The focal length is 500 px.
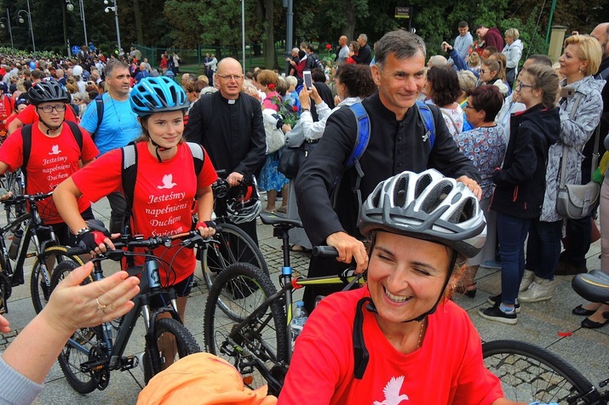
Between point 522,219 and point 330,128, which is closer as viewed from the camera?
point 330,128

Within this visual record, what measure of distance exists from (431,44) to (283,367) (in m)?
28.4

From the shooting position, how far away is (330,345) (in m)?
1.52

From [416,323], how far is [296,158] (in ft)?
13.6

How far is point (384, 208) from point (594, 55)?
13.2ft

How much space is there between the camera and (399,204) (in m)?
1.63

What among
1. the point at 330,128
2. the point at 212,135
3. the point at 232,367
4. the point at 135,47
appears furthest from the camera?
the point at 135,47

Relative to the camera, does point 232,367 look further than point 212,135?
No

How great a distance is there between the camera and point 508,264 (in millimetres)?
4426

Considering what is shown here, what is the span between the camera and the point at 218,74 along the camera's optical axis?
484 cm

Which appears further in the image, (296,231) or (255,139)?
(296,231)

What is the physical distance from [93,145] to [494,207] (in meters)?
3.80

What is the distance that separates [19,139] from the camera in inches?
171

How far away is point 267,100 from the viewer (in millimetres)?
7550

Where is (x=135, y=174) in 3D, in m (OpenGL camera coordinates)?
(-1.08, 0.18, -3.20)

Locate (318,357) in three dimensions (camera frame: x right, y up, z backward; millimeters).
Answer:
(43, -462, -1489)

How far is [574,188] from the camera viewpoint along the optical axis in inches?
182

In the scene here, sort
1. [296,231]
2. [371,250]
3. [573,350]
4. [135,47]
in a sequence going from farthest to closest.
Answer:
1. [135,47]
2. [296,231]
3. [573,350]
4. [371,250]

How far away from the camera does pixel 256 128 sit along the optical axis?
202 inches

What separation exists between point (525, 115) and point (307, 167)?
260 centimetres

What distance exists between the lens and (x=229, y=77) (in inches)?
189

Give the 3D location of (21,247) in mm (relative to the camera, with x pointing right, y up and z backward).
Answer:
(-2617, -414, -4636)

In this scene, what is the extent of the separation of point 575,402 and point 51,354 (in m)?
2.29
